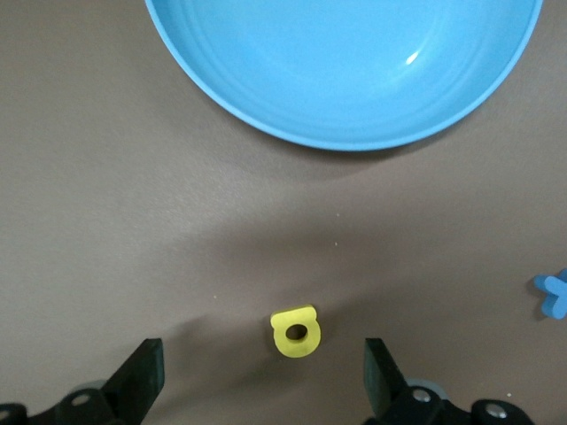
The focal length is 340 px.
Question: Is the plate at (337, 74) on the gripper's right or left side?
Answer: Right, as far as I can tell.

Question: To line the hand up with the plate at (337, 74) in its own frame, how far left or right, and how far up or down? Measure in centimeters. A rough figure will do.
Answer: Move the gripper 4 cm to the right and 14 cm up.

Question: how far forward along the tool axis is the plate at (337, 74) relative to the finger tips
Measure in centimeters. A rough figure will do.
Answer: Around 4 cm to go.

